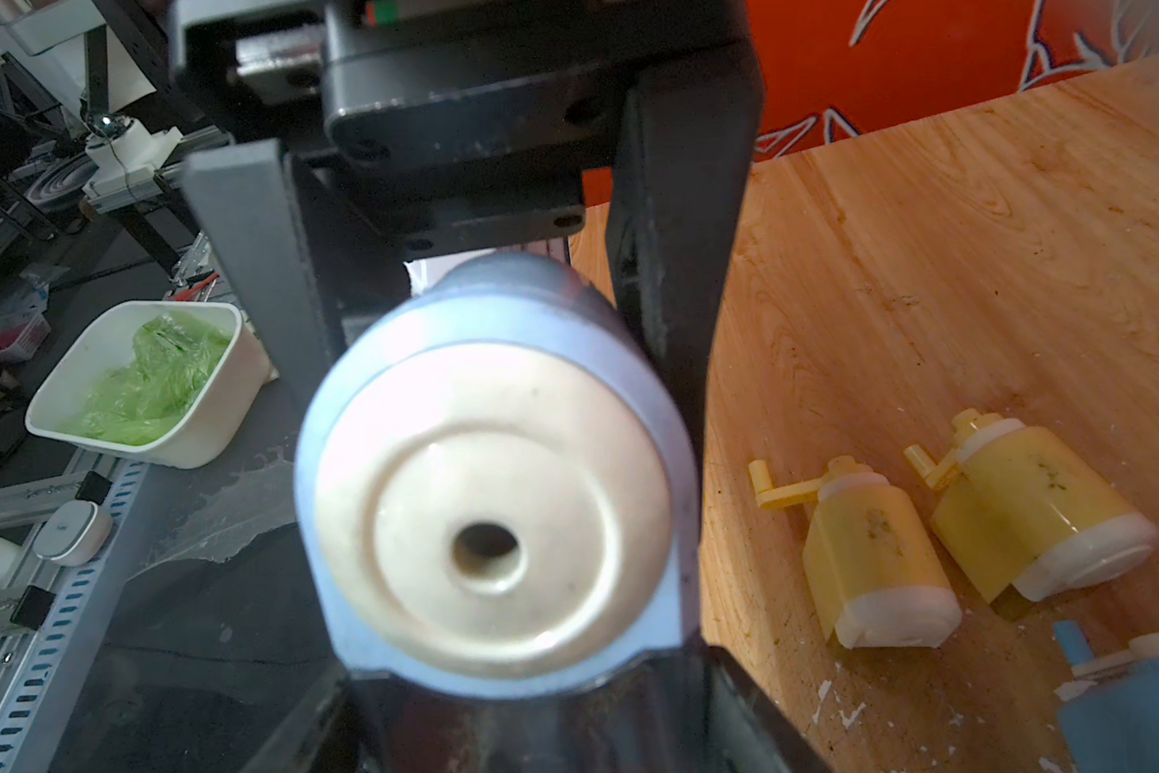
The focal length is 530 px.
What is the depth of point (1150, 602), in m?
0.280
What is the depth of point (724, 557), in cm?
35.0
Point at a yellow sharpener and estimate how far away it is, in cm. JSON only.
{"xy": [1031, 520], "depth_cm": 25.2}
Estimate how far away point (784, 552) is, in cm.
34.2
